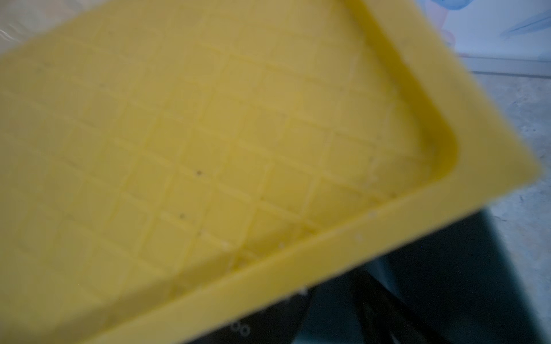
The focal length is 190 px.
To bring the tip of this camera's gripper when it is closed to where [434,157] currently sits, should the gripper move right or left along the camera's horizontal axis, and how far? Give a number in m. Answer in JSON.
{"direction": "right", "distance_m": 0.049}

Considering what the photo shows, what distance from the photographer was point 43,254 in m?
0.076

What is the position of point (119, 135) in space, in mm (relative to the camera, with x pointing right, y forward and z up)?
(-60, 80, 14)

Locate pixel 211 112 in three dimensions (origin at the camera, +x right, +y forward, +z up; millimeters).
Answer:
(-20, 74, 21)

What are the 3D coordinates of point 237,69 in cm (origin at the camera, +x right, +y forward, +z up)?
(-1.1, 7.6, 3.8)

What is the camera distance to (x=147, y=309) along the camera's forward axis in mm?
74

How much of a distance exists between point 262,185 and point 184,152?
0.032m

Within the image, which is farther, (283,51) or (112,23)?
(112,23)

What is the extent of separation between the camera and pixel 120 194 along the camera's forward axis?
0.244 feet

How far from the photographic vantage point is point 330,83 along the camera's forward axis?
6.7 cm

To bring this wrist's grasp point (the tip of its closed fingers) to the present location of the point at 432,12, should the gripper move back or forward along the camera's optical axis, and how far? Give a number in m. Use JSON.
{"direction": "forward", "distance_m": 0.153}

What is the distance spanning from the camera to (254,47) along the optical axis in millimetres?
76

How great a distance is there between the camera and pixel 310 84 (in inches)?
2.70

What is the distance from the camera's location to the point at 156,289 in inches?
2.93

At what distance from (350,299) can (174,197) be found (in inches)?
5.70

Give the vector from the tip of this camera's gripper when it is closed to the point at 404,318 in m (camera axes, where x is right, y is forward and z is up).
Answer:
(0.045, -0.032, 0.006)

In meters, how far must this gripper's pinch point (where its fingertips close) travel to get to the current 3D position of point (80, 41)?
0.144

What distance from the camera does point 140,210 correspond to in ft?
0.237

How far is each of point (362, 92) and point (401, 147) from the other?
2.1cm

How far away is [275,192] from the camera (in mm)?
63

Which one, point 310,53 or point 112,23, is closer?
point 310,53

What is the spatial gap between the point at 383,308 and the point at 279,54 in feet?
0.317

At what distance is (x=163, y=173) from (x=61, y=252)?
51mm

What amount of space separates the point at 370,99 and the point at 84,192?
0.112 meters
